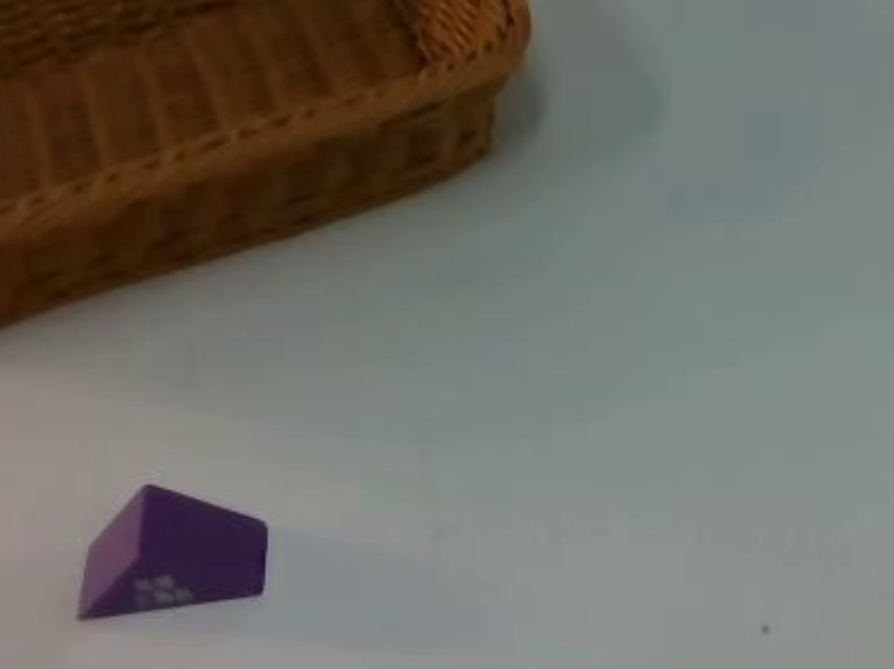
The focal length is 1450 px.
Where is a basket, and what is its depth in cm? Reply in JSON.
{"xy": [180, 65], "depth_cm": 62.3}
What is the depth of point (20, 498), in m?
0.483
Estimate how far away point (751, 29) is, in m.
0.632
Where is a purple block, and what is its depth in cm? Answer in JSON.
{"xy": [170, 553], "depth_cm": 43.8}
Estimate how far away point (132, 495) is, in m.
0.479
